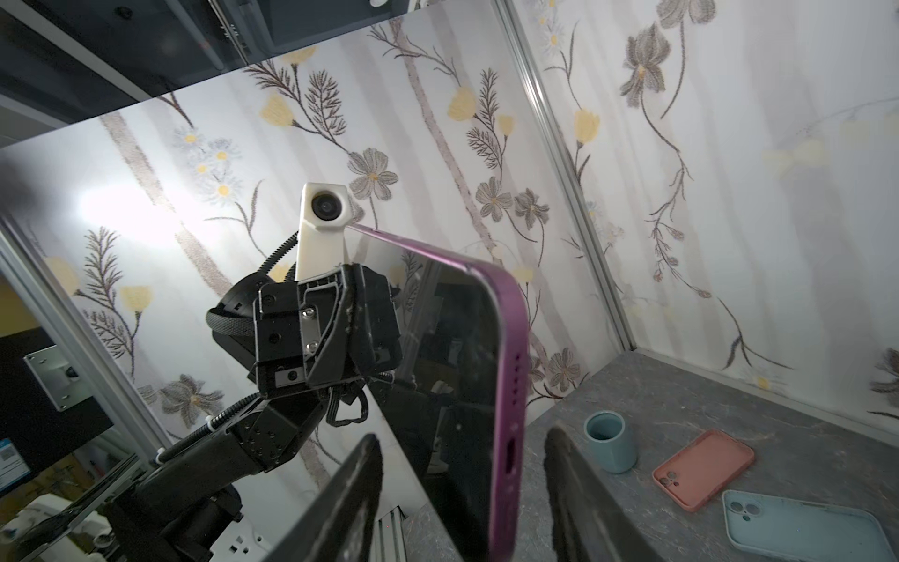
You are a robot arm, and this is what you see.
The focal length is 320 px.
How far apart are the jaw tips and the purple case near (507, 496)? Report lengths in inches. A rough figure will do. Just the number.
1

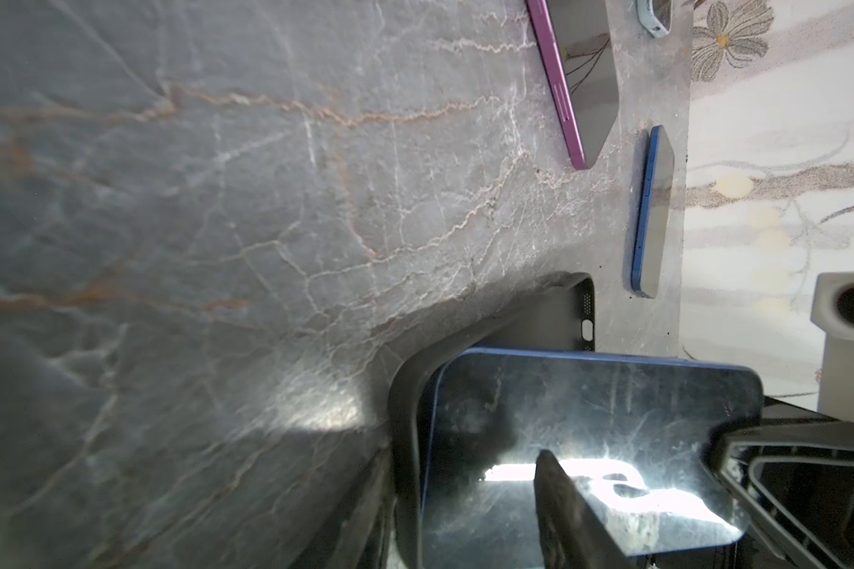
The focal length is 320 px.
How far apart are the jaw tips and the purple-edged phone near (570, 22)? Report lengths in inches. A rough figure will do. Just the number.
7

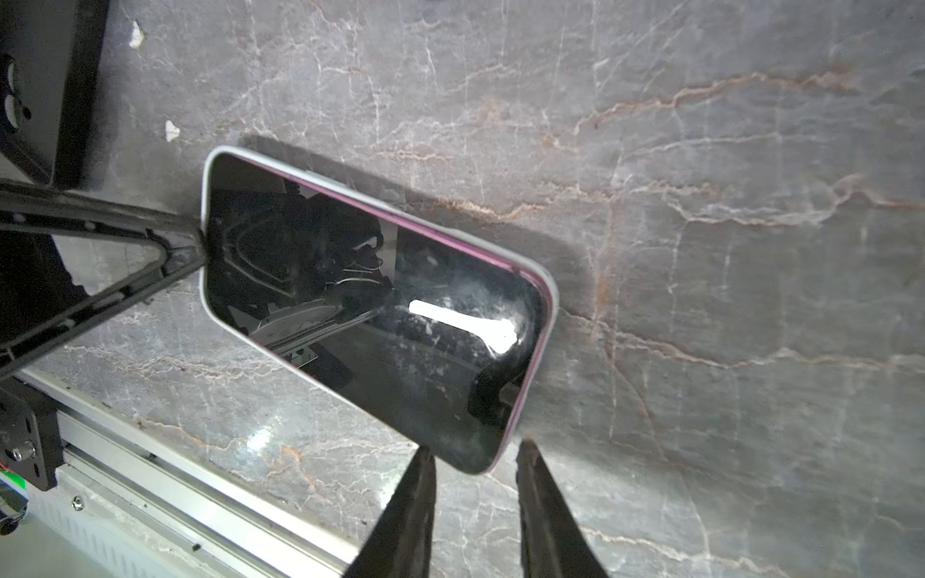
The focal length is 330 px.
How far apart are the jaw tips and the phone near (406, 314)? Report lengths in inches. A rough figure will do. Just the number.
2

